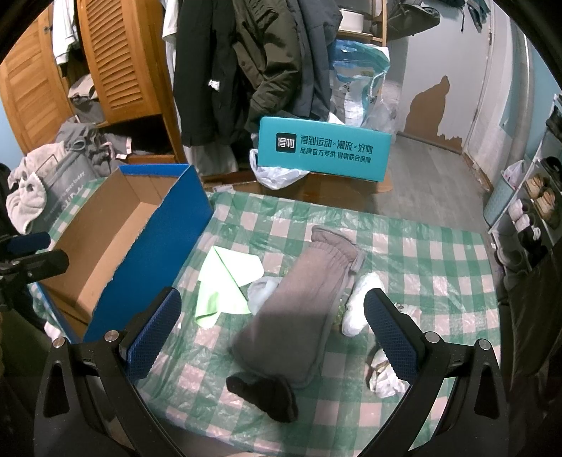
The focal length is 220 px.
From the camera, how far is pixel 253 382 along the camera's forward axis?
0.757 feet

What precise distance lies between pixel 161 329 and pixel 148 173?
36.8cm

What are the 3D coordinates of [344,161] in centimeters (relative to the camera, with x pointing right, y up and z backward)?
(16.5, 17.2, -53.6)

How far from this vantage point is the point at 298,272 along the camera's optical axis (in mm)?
255

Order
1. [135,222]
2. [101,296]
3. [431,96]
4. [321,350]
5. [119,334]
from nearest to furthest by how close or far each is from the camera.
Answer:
[119,334]
[101,296]
[321,350]
[135,222]
[431,96]

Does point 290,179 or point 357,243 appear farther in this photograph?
point 290,179

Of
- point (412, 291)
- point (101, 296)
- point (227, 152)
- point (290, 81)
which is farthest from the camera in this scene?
point (227, 152)

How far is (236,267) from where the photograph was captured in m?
0.336

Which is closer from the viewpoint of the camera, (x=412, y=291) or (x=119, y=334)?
(x=119, y=334)

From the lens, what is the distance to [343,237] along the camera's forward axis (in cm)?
27.3

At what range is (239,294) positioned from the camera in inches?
11.96

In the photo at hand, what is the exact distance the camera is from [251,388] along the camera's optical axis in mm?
202

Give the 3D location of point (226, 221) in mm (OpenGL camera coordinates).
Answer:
(-98, 13, -385)

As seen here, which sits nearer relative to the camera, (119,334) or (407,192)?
(119,334)

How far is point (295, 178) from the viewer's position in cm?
57.1

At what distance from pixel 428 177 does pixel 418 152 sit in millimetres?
299

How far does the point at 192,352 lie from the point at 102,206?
34.6 cm

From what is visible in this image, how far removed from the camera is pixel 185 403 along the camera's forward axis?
0.636 ft

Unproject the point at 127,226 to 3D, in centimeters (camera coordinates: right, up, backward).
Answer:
(-33.9, 0.5, -40.0)

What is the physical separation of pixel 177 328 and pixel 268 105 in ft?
1.691

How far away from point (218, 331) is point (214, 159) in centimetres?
74.9

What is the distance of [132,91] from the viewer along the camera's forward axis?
592mm

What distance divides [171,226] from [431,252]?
0.441m
